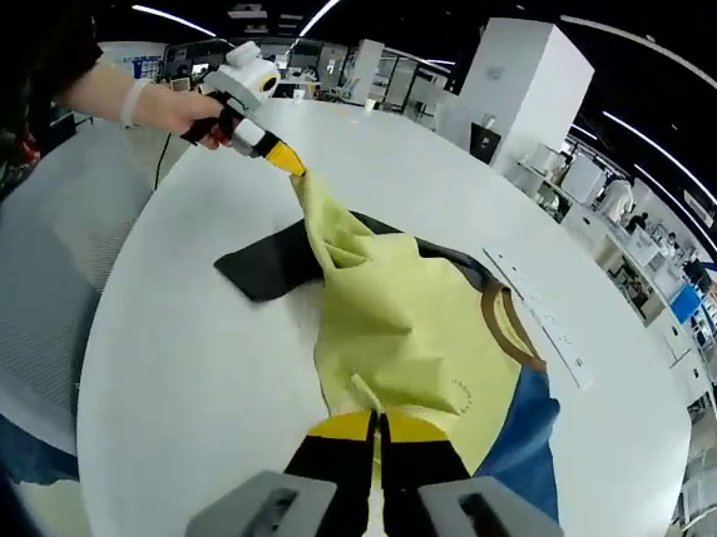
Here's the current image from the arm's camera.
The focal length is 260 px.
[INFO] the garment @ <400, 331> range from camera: 21.0 cm.
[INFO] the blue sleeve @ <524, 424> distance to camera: 19.3 cm.
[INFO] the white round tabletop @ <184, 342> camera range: 19.2 cm.
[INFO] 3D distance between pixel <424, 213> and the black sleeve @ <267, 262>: 30.9 cm.
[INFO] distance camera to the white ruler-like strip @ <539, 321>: 32.4 cm.
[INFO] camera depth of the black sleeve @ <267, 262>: 28.4 cm.
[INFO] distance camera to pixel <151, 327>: 19.1 cm.
